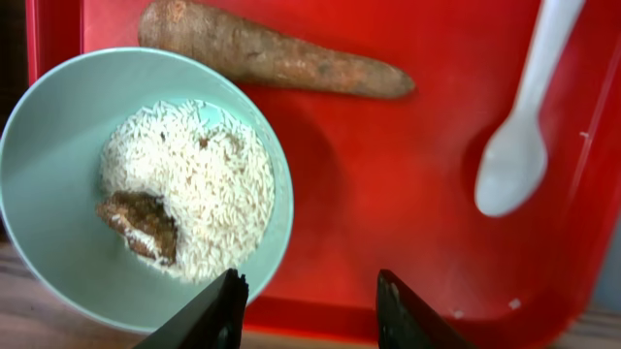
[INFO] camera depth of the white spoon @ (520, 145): 6.6 inches.
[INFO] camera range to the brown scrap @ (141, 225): 5.9 inches.
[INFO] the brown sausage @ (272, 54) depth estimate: 5.5 inches.
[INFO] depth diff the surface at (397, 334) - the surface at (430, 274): -4.4 inches.
